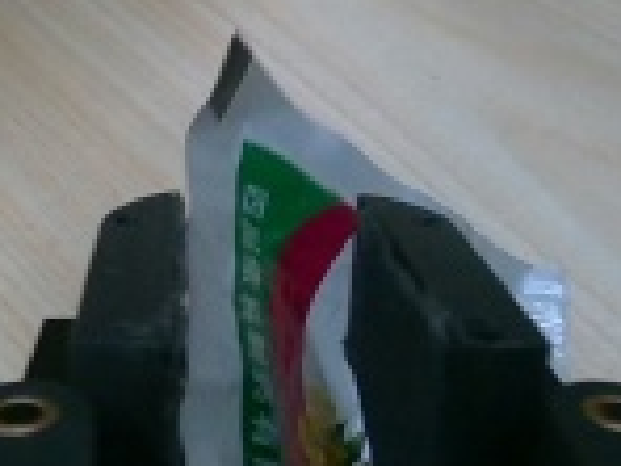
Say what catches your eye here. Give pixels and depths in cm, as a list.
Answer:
- tea packet (270, 337): 9.9 cm

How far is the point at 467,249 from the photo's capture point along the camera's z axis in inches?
3.57

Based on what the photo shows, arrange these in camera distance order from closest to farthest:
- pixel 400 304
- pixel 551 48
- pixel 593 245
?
pixel 400 304, pixel 593 245, pixel 551 48

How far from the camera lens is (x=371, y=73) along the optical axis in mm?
188

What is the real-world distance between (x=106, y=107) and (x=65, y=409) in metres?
0.124

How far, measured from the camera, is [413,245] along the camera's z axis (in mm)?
90

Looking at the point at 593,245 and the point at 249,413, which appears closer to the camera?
the point at 249,413

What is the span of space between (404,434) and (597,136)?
0.112 m

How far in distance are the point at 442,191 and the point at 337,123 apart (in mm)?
25

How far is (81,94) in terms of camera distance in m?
0.186

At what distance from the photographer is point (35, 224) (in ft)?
0.559

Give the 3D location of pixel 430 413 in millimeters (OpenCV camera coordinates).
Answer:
(10, 15, 78)

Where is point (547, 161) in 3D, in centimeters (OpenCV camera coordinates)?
(4.3, -1.3, 17.7)

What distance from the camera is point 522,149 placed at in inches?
7.03

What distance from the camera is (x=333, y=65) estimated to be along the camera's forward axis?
18.9 centimetres

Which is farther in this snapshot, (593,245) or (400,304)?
(593,245)

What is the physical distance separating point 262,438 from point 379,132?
0.094 m

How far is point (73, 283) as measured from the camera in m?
0.164
